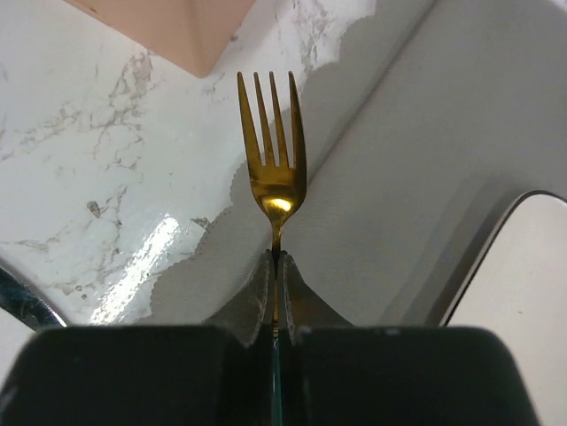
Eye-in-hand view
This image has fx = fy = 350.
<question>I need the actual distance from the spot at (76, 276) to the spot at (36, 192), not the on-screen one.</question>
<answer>5.3 cm</answer>
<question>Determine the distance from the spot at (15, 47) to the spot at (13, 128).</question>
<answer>4.7 cm</answer>
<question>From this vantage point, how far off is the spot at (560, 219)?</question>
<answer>20.0 cm</answer>
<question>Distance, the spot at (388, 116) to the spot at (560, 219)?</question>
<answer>11.6 cm</answer>
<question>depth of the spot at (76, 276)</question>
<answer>19.3 cm</answer>
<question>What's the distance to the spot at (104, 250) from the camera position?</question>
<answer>19.6 cm</answer>
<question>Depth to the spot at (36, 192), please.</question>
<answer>19.4 cm</answer>
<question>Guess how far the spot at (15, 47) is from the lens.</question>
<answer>19.8 cm</answer>
